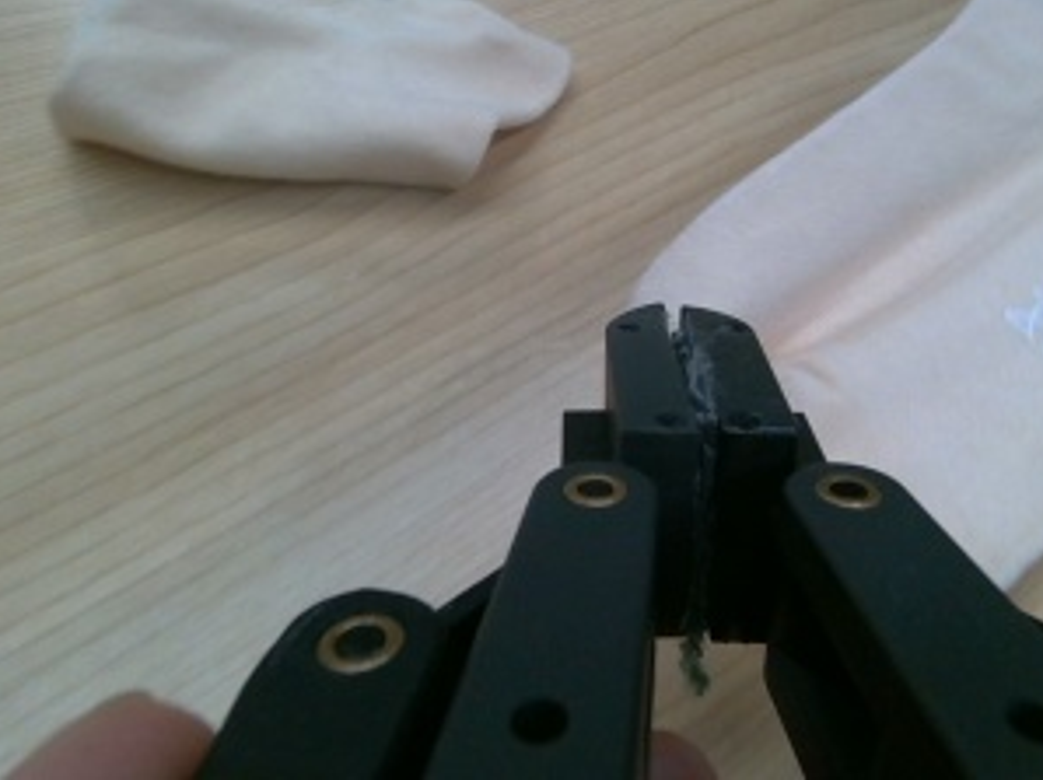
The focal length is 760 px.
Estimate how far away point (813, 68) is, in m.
0.221
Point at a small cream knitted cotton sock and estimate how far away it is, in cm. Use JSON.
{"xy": [281, 57], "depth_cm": 16.1}
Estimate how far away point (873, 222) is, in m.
0.156
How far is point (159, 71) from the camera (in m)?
0.146
